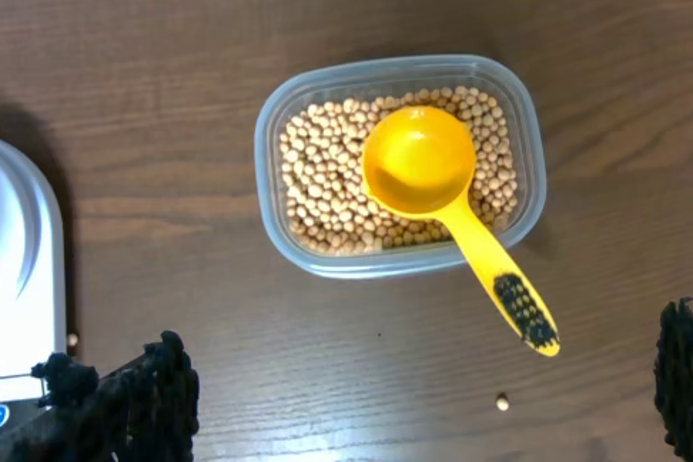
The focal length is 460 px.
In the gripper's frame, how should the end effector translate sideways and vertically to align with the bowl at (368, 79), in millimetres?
26 millimetres left, 25 millimetres up
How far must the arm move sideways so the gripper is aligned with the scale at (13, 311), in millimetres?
247 millimetres left
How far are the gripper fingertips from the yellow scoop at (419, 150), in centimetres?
Approximately 19 centimetres
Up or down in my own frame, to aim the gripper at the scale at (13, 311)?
Down
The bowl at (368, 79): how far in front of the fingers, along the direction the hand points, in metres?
Approximately 0.20 metres
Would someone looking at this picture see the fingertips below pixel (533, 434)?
No
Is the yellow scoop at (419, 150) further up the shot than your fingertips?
Yes
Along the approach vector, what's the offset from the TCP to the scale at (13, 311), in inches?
Approximately 6 inches
